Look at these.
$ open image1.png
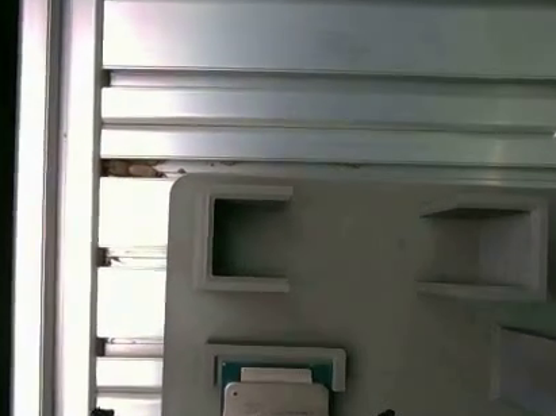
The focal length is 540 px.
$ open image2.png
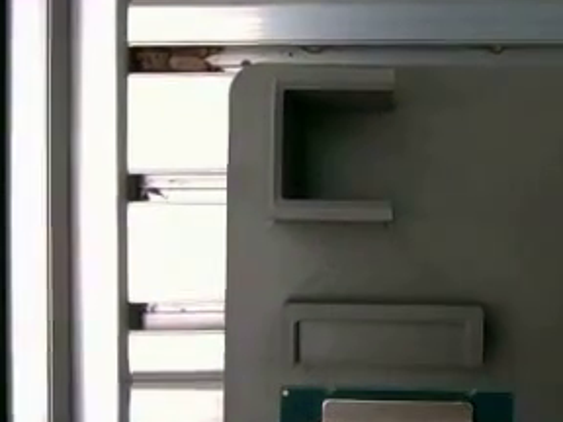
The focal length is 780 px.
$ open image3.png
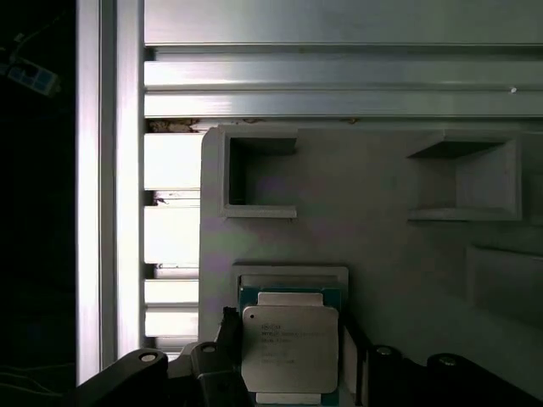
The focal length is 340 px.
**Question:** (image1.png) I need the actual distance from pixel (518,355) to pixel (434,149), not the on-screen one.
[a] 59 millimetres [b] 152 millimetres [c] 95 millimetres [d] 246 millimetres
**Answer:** [c] 95 millimetres

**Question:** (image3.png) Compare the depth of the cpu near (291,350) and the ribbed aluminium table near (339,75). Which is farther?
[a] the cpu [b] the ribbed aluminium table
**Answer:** [b] the ribbed aluminium table

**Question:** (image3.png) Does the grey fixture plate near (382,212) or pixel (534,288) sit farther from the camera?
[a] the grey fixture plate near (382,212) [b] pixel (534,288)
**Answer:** [a] the grey fixture plate near (382,212)

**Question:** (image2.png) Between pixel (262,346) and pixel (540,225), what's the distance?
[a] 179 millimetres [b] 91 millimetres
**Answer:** [b] 91 millimetres

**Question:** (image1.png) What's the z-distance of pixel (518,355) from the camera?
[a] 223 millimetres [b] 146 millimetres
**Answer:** [a] 223 millimetres

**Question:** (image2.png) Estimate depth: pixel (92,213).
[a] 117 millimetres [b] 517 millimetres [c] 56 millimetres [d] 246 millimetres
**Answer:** [d] 246 millimetres

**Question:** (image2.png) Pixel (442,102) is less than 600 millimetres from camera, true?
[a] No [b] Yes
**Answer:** [b] Yes

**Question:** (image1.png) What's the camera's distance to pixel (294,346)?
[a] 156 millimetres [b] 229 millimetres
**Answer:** [b] 229 millimetres

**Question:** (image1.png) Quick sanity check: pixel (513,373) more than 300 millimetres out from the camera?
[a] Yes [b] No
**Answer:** [b] No

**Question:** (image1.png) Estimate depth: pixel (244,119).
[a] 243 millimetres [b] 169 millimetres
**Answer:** [a] 243 millimetres

